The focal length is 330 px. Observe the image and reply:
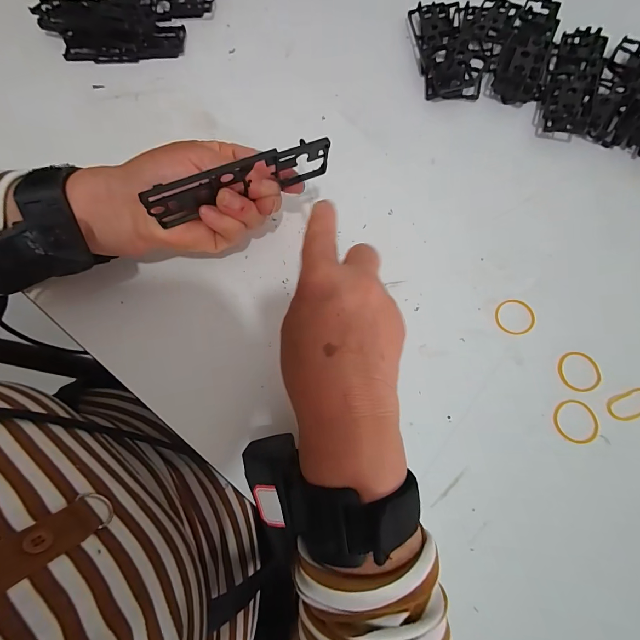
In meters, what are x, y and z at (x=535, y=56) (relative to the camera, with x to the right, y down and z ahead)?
(0.206, -0.253, 0.313)

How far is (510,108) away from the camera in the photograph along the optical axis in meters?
0.32

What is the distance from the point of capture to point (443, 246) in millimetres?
280

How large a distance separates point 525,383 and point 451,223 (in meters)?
0.14

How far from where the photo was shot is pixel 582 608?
0.921 feet

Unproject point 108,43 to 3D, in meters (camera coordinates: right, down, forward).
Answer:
(-0.219, -0.288, 0.339)

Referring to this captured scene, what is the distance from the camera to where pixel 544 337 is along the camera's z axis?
0.26 meters

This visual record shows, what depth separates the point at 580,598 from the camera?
0.940 feet

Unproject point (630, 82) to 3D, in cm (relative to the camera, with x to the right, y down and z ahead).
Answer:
(29.2, -22.3, 30.7)

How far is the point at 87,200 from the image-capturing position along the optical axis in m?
0.21

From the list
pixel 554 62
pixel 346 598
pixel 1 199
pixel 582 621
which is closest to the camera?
pixel 346 598

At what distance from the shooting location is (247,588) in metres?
0.28

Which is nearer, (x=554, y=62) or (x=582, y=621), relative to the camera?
(x=582, y=621)

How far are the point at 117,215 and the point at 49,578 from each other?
203 millimetres

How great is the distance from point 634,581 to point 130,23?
27.54 inches

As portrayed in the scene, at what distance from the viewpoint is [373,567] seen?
0.15 metres

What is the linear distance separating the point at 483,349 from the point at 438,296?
54 mm

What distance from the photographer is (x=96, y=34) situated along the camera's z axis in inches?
13.32

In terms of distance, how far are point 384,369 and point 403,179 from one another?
0.671ft

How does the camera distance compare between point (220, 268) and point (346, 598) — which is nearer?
point (346, 598)

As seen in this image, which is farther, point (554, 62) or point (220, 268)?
point (554, 62)

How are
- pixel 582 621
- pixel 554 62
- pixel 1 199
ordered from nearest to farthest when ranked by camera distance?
pixel 1 199
pixel 582 621
pixel 554 62

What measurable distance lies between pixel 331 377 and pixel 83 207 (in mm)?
196
